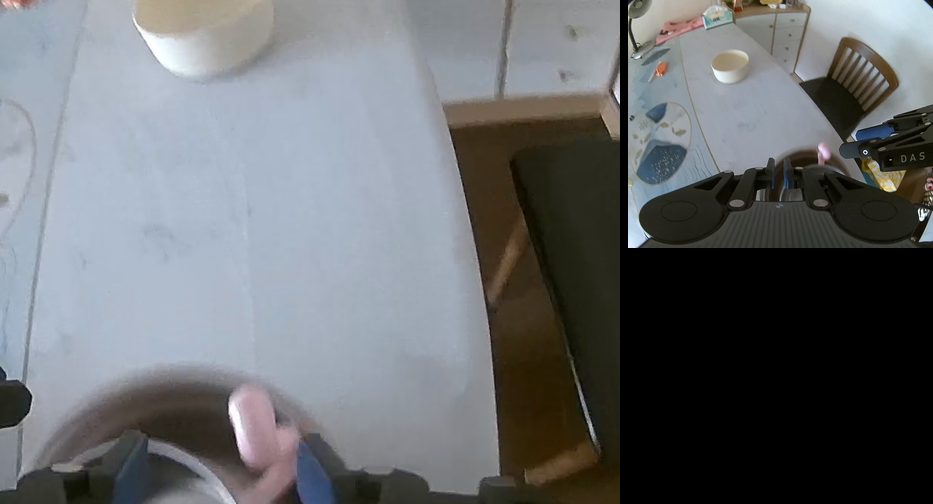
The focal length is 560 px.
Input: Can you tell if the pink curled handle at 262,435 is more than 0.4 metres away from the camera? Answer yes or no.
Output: no
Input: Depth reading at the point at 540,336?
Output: 1.07 metres
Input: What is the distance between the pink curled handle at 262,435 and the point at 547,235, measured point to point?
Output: 0.57 metres
